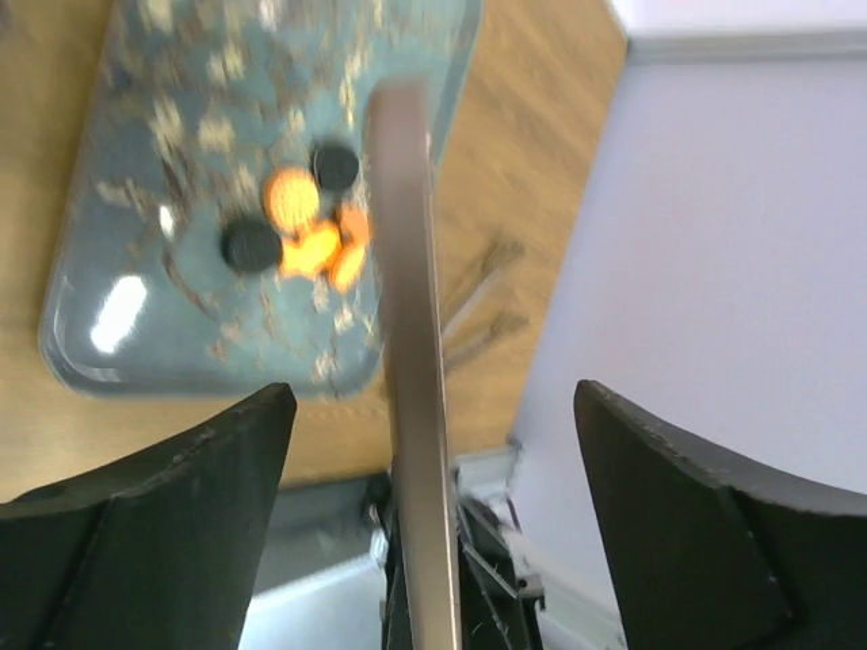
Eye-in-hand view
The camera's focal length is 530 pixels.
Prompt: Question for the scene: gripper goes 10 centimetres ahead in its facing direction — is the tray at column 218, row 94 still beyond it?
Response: Yes

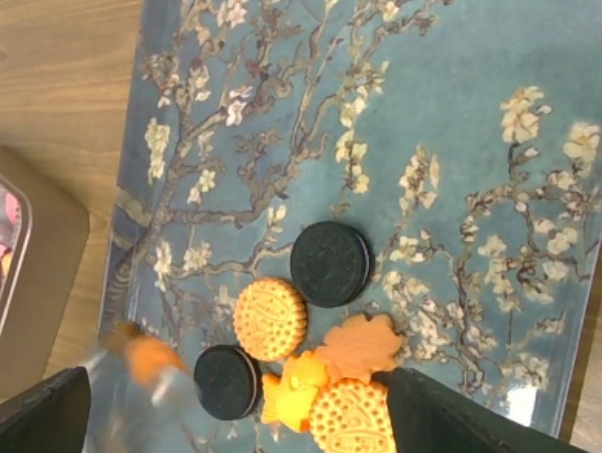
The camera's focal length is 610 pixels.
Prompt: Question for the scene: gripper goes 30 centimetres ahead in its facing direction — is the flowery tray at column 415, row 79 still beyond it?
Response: No

